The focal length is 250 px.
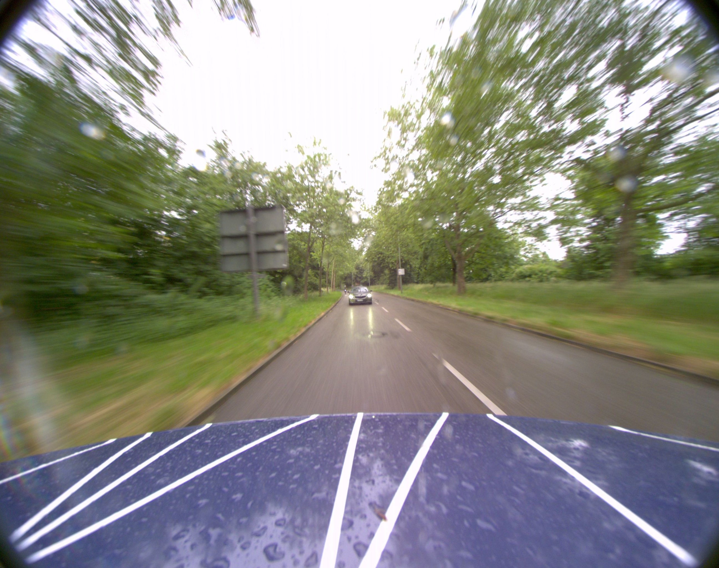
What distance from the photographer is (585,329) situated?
6973mm

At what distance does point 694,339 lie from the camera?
544cm

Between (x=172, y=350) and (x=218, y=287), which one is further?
(x=218, y=287)

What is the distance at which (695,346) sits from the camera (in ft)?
16.5

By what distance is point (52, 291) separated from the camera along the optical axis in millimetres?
6092

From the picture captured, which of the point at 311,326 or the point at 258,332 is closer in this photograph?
the point at 258,332

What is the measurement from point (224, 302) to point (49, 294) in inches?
230

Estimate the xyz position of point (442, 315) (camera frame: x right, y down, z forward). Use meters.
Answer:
(4.28, 1.48, 13.28)

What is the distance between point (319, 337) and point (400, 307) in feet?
34.4

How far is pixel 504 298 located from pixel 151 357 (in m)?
15.6

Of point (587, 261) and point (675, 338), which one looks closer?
point (675, 338)

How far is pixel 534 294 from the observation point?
43.4ft

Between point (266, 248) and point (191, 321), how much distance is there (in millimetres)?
3628

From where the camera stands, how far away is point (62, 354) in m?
4.83

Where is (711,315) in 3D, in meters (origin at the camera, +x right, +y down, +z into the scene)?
(8.39, 0.68, 6.05)

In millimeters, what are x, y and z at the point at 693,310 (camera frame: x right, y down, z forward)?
(8674, 623, 6576)

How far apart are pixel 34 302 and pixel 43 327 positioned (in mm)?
957

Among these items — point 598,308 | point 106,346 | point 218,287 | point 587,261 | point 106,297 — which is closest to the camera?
point 106,346

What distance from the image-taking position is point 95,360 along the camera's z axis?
5.40m

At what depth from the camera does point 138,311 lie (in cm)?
753

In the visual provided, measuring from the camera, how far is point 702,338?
5.39 m

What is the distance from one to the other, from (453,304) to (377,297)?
1741 centimetres

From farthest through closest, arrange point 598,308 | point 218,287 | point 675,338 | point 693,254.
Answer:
point 693,254, point 218,287, point 598,308, point 675,338
